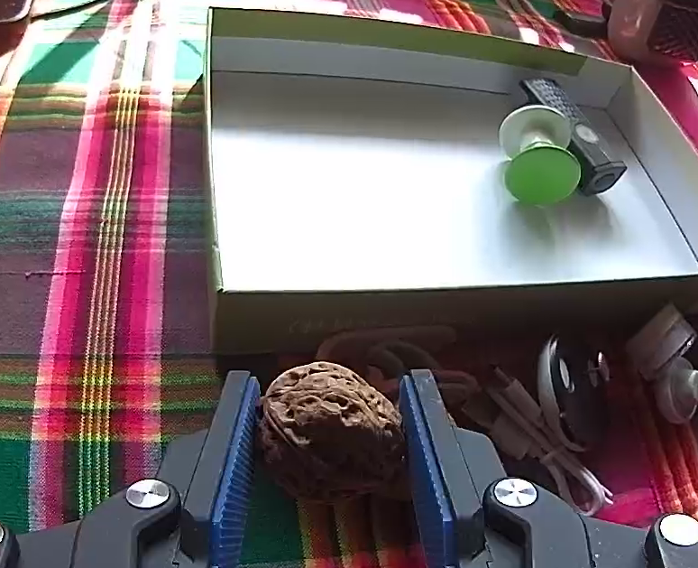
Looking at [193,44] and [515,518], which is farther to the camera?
[193,44]

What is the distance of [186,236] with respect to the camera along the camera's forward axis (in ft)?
0.619

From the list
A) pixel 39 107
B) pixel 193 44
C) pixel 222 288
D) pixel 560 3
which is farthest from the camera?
pixel 560 3

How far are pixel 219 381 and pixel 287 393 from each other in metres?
0.059

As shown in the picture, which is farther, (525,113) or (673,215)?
(673,215)

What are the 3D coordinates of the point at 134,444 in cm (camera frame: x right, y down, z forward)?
(-6.0, 4.6, 14.5)

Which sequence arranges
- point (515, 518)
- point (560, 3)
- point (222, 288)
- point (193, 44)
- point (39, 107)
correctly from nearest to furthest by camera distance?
point (515, 518) < point (222, 288) < point (39, 107) < point (193, 44) < point (560, 3)

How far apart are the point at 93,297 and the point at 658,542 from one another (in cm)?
16.7

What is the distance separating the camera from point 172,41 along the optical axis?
25.0 cm

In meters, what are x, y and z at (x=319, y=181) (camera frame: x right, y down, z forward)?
(-0.011, -0.040, 0.215)

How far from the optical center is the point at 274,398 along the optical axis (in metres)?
0.111

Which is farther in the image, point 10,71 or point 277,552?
point 10,71

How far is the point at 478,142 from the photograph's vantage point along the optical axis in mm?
254

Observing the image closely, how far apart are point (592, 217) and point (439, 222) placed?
0.274ft

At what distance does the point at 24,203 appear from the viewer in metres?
0.178

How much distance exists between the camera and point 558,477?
16.3 centimetres

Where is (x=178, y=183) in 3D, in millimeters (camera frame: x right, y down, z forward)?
(-65, -38, 201)

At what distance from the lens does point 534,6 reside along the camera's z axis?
388 mm

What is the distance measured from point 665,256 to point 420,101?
145mm

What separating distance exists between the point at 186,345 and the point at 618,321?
161mm

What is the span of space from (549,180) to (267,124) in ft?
0.404

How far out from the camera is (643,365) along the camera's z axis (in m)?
0.190

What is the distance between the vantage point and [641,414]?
19.0 cm
